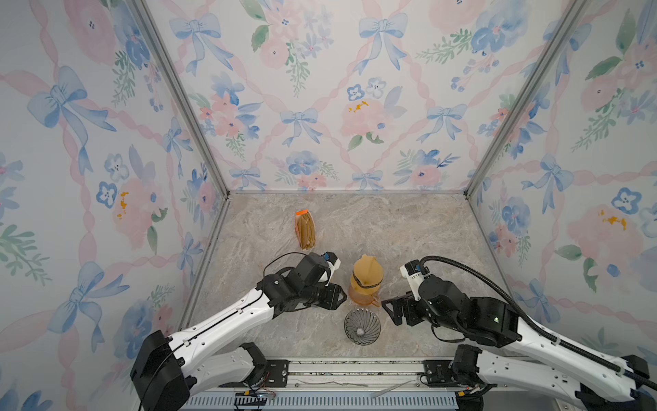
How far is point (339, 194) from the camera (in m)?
1.24
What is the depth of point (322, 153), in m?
1.13
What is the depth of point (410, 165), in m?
1.18
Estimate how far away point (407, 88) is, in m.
0.91
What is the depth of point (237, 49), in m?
0.82
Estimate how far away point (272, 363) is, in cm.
77.1
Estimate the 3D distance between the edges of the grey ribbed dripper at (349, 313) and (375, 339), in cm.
10.5
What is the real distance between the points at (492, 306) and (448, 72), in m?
0.78
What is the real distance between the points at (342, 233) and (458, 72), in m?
0.72
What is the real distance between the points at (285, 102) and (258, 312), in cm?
76.9
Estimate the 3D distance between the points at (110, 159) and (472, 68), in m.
1.10
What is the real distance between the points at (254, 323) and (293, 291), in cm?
9.9
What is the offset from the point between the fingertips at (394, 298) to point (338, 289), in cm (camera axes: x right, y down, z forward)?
-15.6, -3.2, -2.2
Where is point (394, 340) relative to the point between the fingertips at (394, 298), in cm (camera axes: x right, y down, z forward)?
2.4, 16.8, 10.8
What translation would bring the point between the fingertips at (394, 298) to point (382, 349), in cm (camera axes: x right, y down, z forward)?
-1.7, 18.8, 9.2
